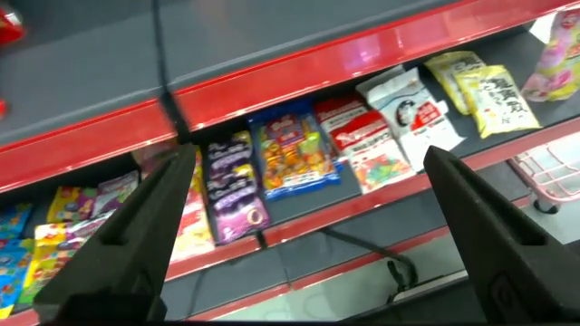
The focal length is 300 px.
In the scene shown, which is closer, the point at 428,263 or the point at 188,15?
the point at 188,15

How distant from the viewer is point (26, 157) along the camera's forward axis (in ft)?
0.92

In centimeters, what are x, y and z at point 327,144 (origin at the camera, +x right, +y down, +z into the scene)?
(9.2, -5.6, 69.2)

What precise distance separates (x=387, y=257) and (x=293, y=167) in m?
0.61

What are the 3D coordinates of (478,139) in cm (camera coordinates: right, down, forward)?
(43.1, -6.5, 66.9)

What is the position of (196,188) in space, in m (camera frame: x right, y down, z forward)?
(-0.201, 0.044, 0.659)

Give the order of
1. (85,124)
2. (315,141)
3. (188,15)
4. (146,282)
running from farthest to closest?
(315,141), (188,15), (85,124), (146,282)

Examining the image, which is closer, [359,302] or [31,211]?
[31,211]

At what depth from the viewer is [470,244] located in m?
0.10

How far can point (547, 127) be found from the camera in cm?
67.5

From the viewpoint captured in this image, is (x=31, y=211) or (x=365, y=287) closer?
(x=31, y=211)

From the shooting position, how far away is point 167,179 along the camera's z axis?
0.10 m

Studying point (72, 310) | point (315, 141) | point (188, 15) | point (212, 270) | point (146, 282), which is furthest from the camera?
point (212, 270)

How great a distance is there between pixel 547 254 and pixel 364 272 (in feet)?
3.44

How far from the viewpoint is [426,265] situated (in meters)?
1.04

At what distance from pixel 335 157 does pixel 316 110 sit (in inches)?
6.06

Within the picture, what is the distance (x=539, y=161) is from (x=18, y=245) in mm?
1612

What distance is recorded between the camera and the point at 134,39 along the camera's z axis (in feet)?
1.08

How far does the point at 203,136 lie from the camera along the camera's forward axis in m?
0.75

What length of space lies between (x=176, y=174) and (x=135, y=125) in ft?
0.70

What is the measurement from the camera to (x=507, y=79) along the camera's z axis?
2.367 feet

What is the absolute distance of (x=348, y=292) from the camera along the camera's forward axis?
1.02m

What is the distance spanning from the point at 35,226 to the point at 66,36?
55.9 cm
